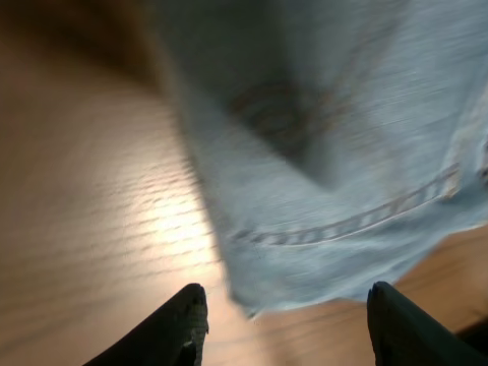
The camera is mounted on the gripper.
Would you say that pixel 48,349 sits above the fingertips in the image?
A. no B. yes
A. no
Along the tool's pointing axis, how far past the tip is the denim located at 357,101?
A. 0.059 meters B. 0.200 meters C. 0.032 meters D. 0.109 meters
D. 0.109 meters
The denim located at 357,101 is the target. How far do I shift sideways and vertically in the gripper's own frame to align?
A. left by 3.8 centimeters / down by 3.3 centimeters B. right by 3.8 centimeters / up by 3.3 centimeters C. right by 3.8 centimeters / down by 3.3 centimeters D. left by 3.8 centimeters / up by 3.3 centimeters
B. right by 3.8 centimeters / up by 3.3 centimeters
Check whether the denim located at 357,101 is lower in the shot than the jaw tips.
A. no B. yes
A. no
